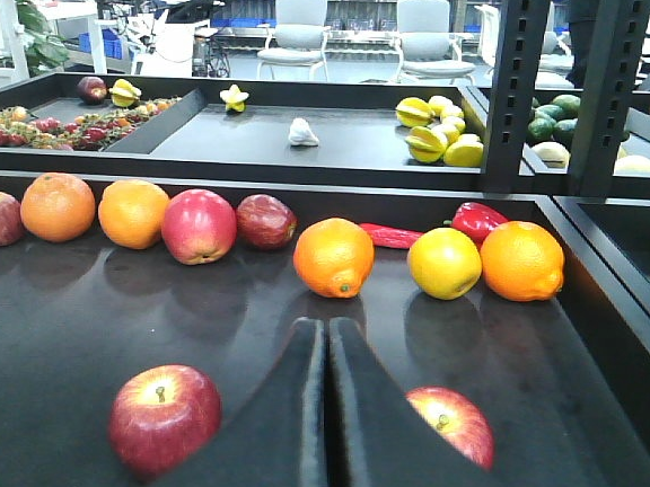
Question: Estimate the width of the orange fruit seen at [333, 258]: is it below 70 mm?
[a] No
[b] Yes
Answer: a

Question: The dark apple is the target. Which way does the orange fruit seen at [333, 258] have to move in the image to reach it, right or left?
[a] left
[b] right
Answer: a

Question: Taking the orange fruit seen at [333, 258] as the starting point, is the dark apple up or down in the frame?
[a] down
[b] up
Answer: a

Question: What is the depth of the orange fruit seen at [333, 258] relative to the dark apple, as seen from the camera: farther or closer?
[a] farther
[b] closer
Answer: a

